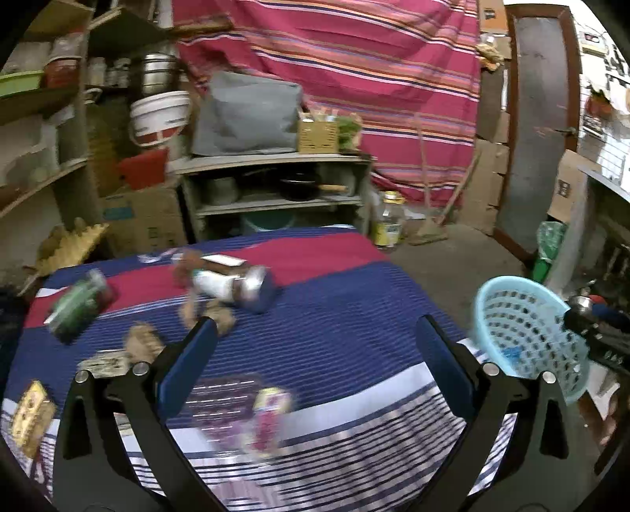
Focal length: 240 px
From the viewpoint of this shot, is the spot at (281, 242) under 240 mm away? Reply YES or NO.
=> NO
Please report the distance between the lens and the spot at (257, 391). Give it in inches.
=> 7.5 in
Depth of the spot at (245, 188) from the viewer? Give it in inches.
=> 41.1 in
